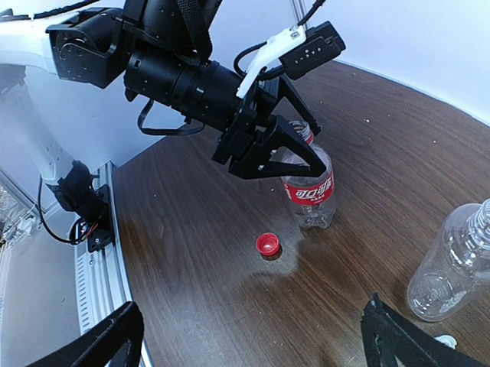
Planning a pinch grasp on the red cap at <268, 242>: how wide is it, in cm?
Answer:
roughly 3.1 centimeters
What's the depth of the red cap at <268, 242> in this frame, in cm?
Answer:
roughly 34.5 centimeters
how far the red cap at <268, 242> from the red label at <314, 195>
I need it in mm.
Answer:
roughly 101 millimeters
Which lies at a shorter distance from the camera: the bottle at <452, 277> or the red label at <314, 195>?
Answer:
the bottle
